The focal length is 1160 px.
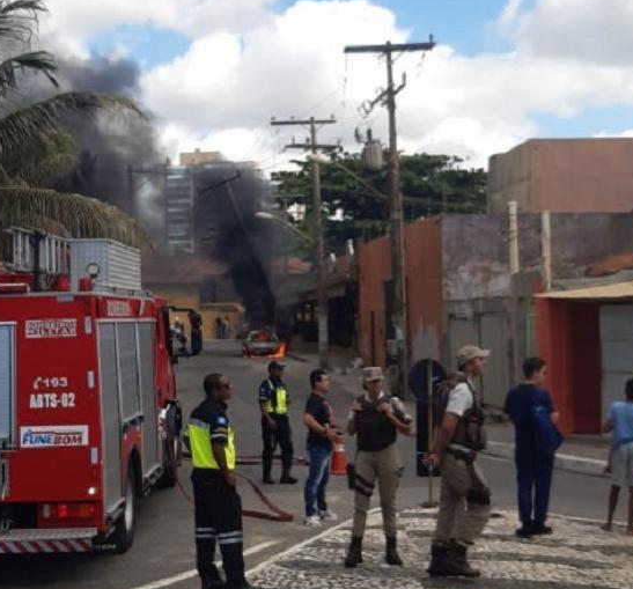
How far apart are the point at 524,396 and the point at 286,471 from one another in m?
5.27

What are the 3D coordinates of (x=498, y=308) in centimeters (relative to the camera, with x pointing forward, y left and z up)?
(2451, -382, -29)

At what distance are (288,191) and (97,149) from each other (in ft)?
103

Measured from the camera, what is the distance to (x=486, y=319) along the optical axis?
25352 millimetres

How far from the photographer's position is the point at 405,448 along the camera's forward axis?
804 inches

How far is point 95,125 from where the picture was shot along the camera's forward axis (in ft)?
72.9

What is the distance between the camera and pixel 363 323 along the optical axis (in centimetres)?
4353

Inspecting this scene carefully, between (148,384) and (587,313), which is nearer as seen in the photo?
(148,384)

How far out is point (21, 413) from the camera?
886 cm

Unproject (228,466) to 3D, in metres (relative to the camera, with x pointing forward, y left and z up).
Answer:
(7.96, 0.61, -1.19)

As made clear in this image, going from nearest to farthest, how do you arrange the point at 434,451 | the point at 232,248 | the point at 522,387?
1. the point at 434,451
2. the point at 522,387
3. the point at 232,248

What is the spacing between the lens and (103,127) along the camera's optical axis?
86.0 feet

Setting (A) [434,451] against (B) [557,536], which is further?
(B) [557,536]

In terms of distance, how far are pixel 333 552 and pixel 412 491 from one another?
460 centimetres

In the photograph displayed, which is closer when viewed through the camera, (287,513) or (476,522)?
(476,522)

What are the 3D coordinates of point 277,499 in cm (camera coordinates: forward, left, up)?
(1362, 46, -241)

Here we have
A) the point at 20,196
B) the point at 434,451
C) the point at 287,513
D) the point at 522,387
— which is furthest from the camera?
the point at 20,196

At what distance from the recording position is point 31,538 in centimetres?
870

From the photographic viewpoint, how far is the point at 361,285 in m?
44.0

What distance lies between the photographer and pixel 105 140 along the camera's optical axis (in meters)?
27.6

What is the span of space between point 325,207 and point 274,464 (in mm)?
44450

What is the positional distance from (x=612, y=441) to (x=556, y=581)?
2.66 m

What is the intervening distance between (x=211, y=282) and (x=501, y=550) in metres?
58.2
